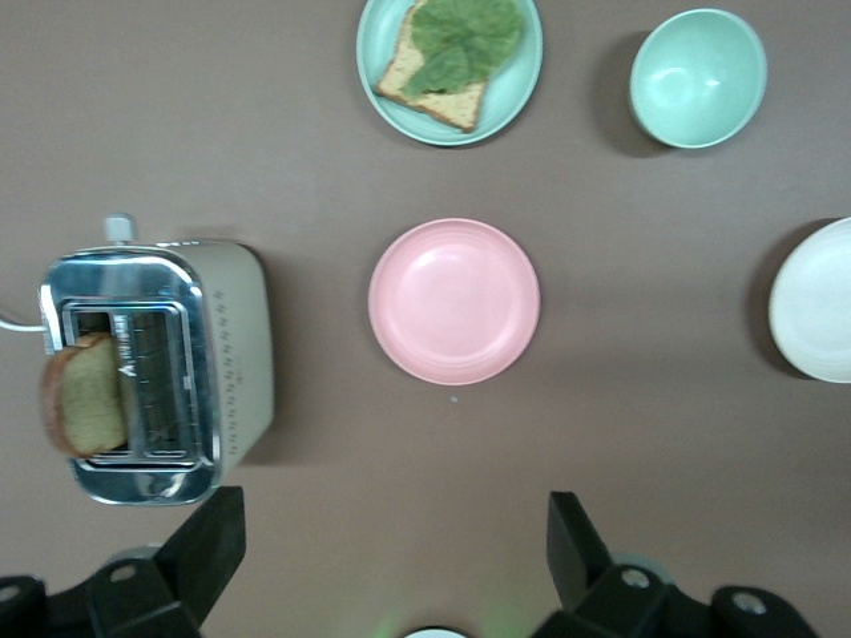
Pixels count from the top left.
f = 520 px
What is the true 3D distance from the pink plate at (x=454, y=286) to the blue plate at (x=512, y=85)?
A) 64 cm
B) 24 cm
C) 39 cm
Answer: B) 24 cm
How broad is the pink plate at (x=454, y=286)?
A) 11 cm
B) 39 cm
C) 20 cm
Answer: C) 20 cm
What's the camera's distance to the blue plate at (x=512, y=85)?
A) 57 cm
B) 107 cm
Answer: A) 57 cm
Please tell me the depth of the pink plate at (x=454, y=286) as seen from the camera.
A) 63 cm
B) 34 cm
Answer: A) 63 cm
